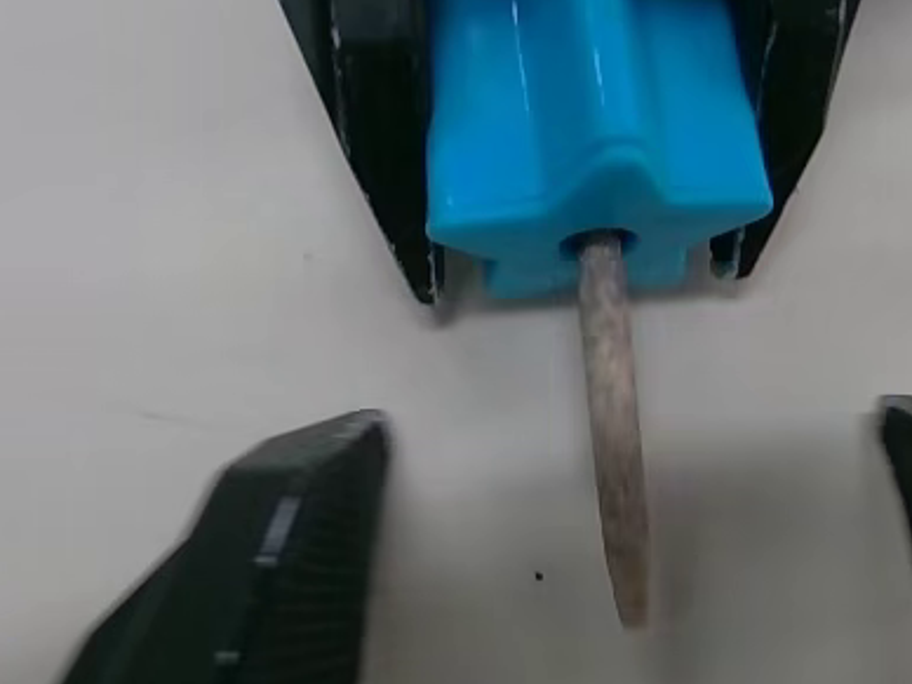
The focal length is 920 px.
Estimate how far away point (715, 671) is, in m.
0.10
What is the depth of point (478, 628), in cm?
9.6
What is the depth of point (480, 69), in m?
0.09
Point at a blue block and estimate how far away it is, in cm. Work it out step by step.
Location: (591, 109)
Edge pixels: (433, 101), (740, 78)
Size in the image = sqrt((740 - 433)^2 + (101 - 78)^2) = 308 px
True size: about 3.0 cm
Depth = focal length * true size / size in the image = 920 * 3.0 / 308 = 9.0 cm
